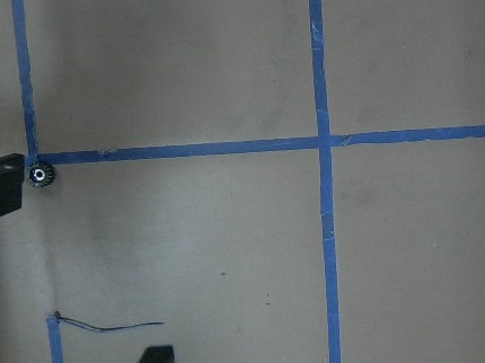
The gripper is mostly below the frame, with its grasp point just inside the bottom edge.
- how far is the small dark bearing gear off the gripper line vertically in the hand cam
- Up: 2.0 cm
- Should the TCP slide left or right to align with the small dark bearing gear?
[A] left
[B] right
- A
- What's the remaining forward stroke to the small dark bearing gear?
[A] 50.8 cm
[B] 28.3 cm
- B
